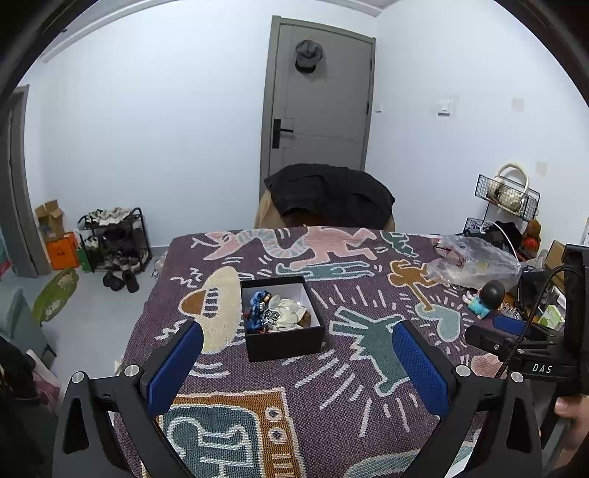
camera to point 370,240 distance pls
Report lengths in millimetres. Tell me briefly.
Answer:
In this image, the depth of point 370,240 is roughly 620 mm.
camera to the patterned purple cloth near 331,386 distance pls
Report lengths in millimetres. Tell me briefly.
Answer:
In this image, the depth of the patterned purple cloth near 331,386 is roughly 261 mm.
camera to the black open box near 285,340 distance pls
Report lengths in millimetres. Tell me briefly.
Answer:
In this image, the depth of the black open box near 285,340 is roughly 277 mm.
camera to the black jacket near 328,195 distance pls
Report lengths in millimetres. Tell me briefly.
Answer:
In this image, the depth of the black jacket near 328,195 is roughly 799 mm.
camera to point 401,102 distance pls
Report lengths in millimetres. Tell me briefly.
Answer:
In this image, the depth of point 401,102 is roughly 1179 mm.
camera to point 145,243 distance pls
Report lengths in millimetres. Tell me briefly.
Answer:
In this image, the depth of point 145,243 is roughly 1643 mm.
